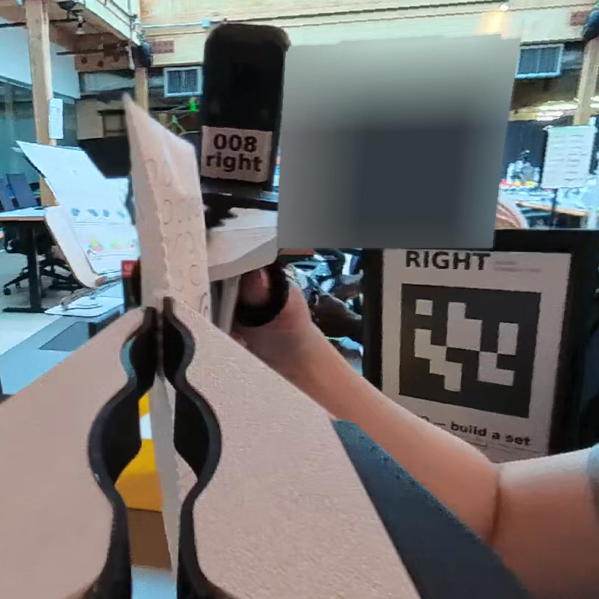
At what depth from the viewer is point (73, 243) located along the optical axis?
150.7 cm

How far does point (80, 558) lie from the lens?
0.067m

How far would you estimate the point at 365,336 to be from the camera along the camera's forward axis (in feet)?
2.772

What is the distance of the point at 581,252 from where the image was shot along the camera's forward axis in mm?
706

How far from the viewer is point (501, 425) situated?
79.2 cm
